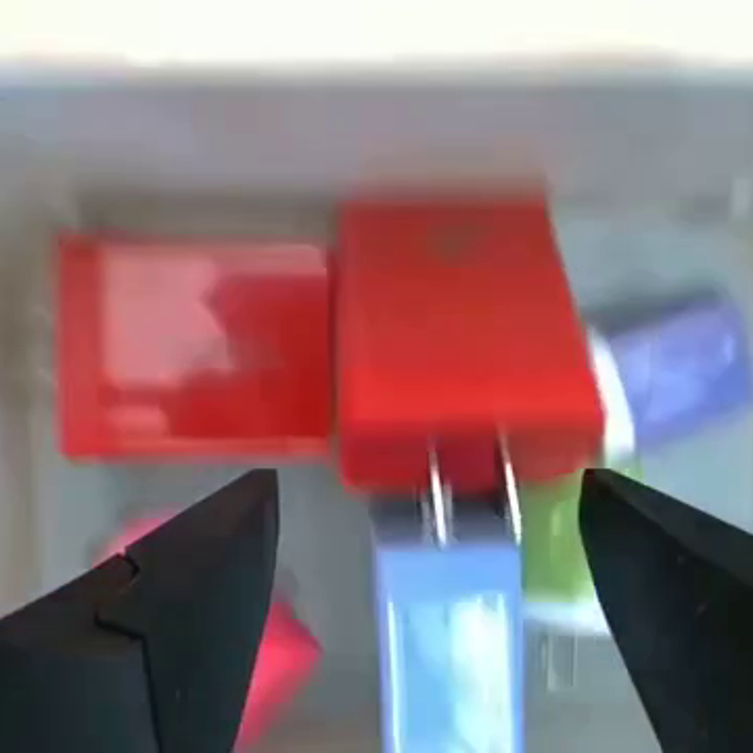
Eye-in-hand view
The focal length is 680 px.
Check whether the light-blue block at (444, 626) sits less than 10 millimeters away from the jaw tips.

no

